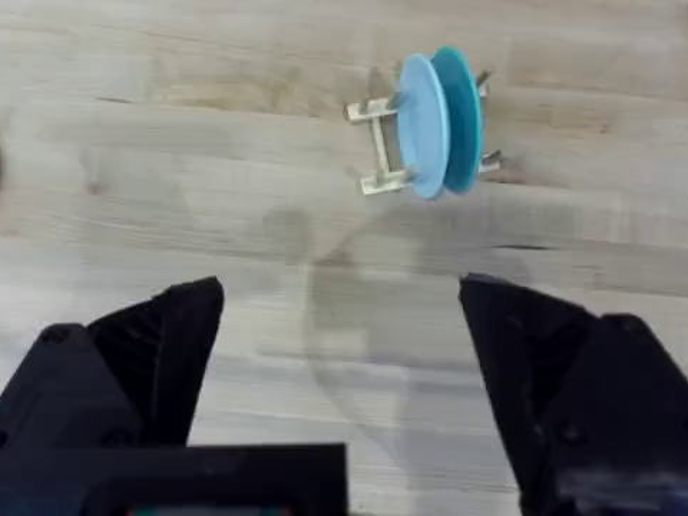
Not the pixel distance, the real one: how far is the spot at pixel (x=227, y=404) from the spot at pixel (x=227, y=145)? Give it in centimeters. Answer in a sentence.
From the spot at pixel (x=227, y=404) to the spot at pixel (x=227, y=145) it is 24.3 centimeters.

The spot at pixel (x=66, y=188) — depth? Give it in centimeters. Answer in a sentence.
Relative to the camera, the spot at pixel (x=66, y=188) sits at a depth of 48.7 centimeters.

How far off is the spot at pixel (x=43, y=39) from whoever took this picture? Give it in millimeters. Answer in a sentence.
The range from the camera to the spot at pixel (x=43, y=39) is 485 millimeters.

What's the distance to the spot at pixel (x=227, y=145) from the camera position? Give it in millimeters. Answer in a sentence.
The spot at pixel (x=227, y=145) appears at a camera distance of 488 millimeters.

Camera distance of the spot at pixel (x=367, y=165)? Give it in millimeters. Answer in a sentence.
The range from the camera to the spot at pixel (x=367, y=165) is 489 millimeters.

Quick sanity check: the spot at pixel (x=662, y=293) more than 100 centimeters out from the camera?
no

